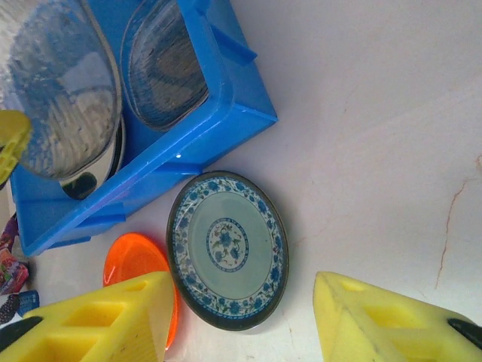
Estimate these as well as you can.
- end effector tip to the patterned plate located at (x=227, y=237) distance: 20 cm
- lens-to-plastic bin located at (x=236, y=111) distance: 20 cm
- vertical TCP jog to the plastic bin located at (x=236, y=111) in wrist frame: Up 2 cm
